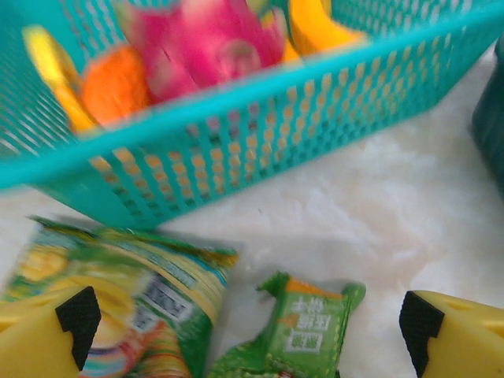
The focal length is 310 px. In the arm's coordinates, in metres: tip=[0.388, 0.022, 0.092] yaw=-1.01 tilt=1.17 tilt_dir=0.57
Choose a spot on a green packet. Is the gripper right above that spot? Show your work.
Green packet: pixel (300, 342)
Where the gripper would land: (254, 358)
Offset right in the image ≈ 0.021 m
Offset up in the image ≈ 0.006 m
Image right, in the arm's axes = (cos(yaw), sin(yaw)) = (cos(-1.01), sin(-1.01)) = (0.532, -0.847)
Image up, in the arm's axes = (-sin(yaw), cos(yaw)) = (0.847, 0.532)
Move = offset right × image right + offset up × image up = 0.021 × (0.532, -0.847) + 0.006 × (0.847, 0.532) = (0.016, -0.015) m
Target = tip + move = (0.388, 0.022) + (0.016, -0.015) = (0.404, 0.007) m
Length of the move = √(0.016² + (-0.015)²) = 0.022 m
Lined up (within 0.02 m)? 0.022 ≥ 0.02, so no
